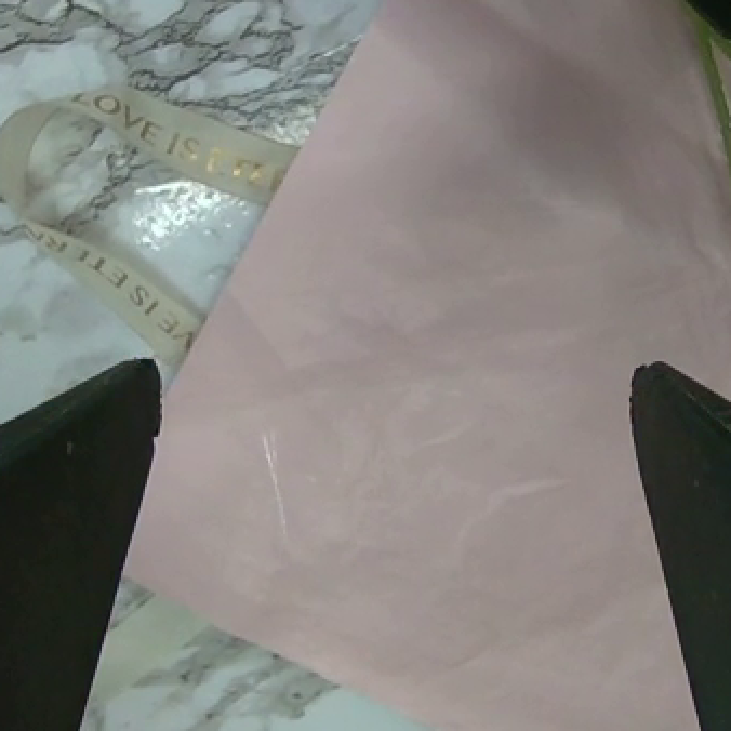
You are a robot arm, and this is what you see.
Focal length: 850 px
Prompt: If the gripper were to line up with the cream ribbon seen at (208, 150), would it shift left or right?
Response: Left

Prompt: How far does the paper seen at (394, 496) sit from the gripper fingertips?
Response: 208 millimetres

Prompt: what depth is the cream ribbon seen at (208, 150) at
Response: 325 millimetres

